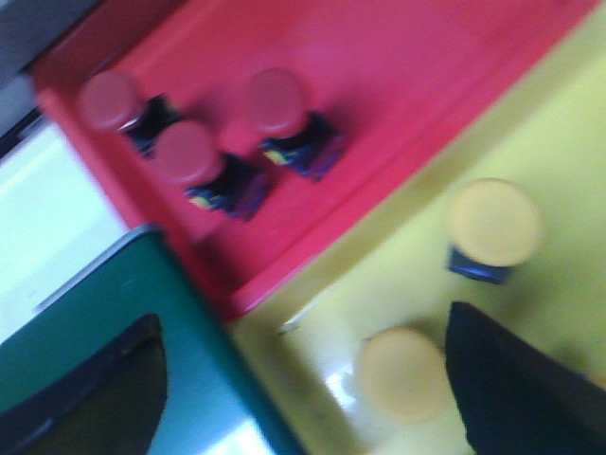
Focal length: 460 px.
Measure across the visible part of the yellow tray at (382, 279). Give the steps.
Physical size ≈ 13.1 cm
Opposite edges: (414, 178), (583, 373)
Apparent size = √((583 - 414)² + (373 - 178)²) = 258 px
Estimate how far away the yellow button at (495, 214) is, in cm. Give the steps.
Physical size ≈ 3.8 cm
Opposite edges: (495, 178), (495, 265)
Apparent size = 265 - 178 = 87 px
Depth = focal length × physical size / apparent size = 460 × 3.8 / 87 = 20.1 cm
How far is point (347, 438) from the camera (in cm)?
25.1
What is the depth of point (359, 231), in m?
0.258
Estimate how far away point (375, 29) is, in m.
0.315
